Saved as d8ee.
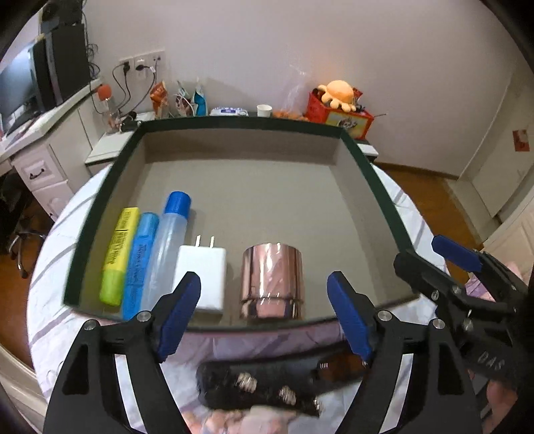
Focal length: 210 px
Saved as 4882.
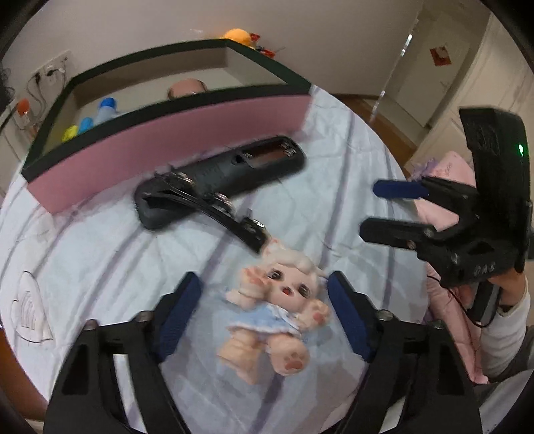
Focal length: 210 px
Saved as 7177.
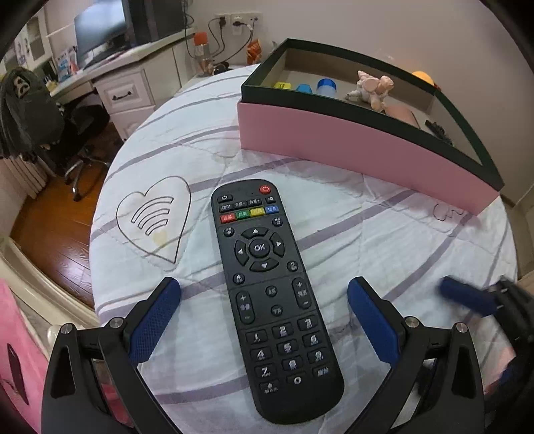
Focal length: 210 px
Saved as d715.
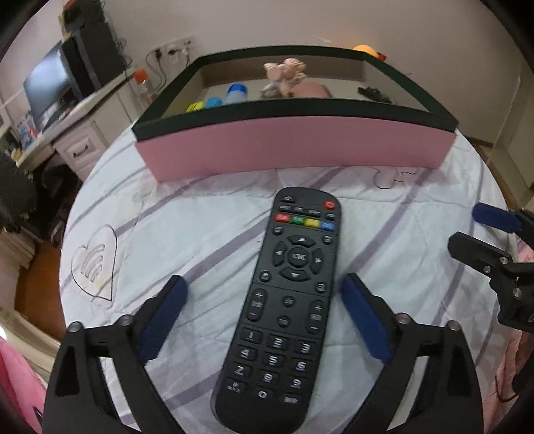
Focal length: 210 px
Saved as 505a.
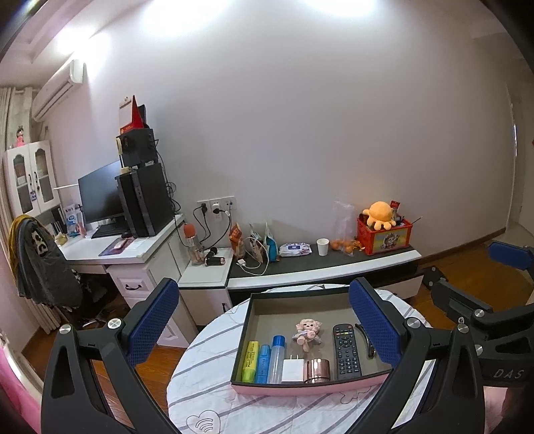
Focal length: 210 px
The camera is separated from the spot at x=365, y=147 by 110.9cm.
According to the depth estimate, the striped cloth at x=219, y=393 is 27.4cm from the camera.
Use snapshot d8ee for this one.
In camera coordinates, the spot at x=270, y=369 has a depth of 12.2cm.
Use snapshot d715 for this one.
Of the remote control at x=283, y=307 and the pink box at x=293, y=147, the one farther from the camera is the pink box.
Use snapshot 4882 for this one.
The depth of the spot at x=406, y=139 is 191.1cm.
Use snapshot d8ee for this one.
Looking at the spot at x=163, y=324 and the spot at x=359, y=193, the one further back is the spot at x=359, y=193.
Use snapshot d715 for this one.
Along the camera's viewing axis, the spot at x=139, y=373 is 4.1cm out.
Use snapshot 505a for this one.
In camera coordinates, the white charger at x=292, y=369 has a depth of 29.6cm.
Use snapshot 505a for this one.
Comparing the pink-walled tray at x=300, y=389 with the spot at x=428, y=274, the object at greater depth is the spot at x=428, y=274.
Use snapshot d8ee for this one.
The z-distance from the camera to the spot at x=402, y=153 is 145.5cm.
